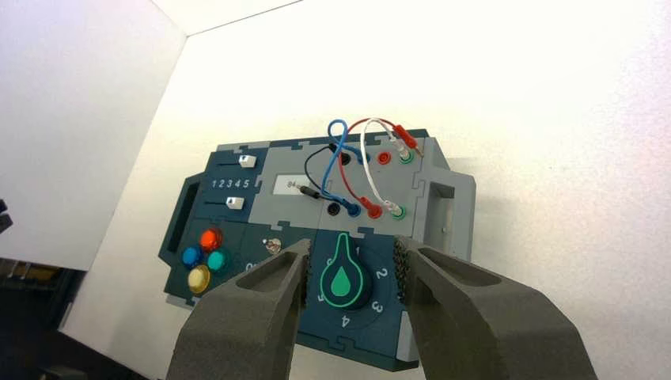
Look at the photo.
**Question:** From the camera's viewpoint, is pixel (x=335, y=108) closer in than pixel (x=498, y=50)?
**Answer:** Nope

**Question:** For the log: distance between the green-topped dial at (x=342, y=279) and pixel (x=498, y=50)?
**Answer:** 35.0 centimeters

**Question:** camera to pixel (x=56, y=145) distance pls
**Answer:** 65.1 centimeters

**Question:** The green-topped dial at (x=342, y=279) or pixel (x=443, y=127): which one is farther away from the camera?
**Answer:** Pixel (x=443, y=127)

**Question:** Estimate the distance from the camera to pixel (x=21, y=142).
**Answer:** 61.2 centimeters

**Question:** Pixel (x=496, y=153) or pixel (x=346, y=118): which one is farther away from the camera?
**Answer:** Pixel (x=346, y=118)

**Question:** Report the point-to-point distance between pixel (x=335, y=108) and pixel (x=443, y=127).
**Answer:** 17.4 centimeters

**Question:** In three-dimensional space, how far apart are pixel (x=346, y=118) and pixel (x=21, y=142)?
**Answer:** 60.1 centimeters

